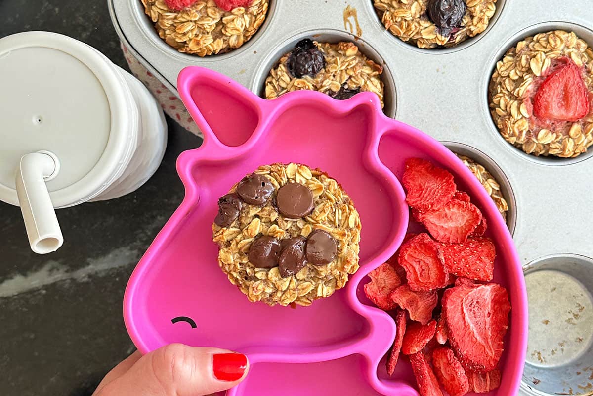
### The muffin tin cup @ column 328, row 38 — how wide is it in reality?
6.7 centimeters

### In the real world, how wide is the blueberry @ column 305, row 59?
1.8 centimeters

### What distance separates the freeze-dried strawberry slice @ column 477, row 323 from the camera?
34.7 centimeters

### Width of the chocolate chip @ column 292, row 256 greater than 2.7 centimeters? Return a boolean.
false

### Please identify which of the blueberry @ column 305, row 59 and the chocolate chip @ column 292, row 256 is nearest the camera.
the chocolate chip

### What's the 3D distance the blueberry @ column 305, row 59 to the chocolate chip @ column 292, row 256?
11.4 centimeters

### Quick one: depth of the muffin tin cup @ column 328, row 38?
37.9 centimeters

